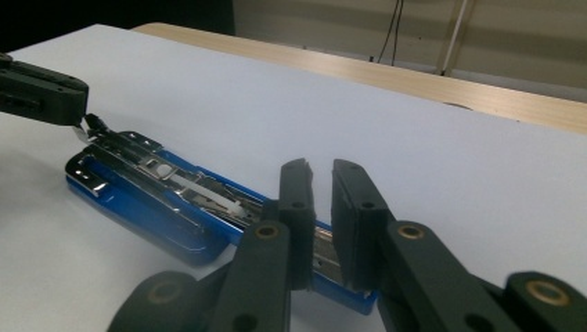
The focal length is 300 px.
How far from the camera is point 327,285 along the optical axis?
0.363 feet

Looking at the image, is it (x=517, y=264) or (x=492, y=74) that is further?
(x=492, y=74)

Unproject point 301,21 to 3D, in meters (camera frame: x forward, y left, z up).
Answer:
(1.382, -0.037, 0.664)

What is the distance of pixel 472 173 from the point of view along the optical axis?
0.655ft

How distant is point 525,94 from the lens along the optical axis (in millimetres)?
314

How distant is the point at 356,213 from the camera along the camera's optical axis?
70mm

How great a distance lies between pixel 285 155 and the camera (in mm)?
223

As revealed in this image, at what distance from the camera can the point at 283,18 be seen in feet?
4.630

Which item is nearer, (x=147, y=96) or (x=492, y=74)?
(x=147, y=96)

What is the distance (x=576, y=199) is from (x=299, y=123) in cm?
18.8

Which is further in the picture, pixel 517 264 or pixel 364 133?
pixel 364 133

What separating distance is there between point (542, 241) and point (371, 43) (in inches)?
50.93

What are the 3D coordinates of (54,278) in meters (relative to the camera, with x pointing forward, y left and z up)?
(0.156, 0.124, -0.059)

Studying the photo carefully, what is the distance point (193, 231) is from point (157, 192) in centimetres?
3.2

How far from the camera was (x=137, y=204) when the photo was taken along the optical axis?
6.99 inches

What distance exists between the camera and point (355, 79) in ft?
1.161

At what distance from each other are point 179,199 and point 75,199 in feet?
0.317
